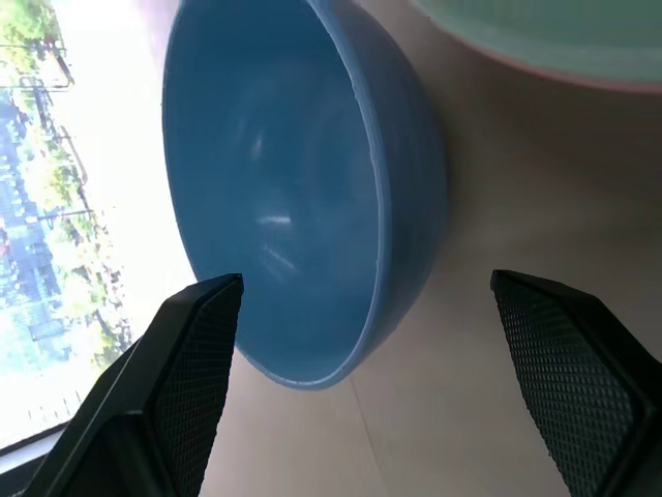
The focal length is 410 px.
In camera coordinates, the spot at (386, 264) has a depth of 91 mm.
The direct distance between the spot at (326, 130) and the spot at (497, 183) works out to 81 mm.
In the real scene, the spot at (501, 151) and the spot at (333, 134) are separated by 76 mm, point to point.
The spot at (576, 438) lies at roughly 70 mm from the camera.
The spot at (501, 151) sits 114 mm from the camera.
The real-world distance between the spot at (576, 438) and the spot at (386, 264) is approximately 47 mm.
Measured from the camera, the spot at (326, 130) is 173 mm away.
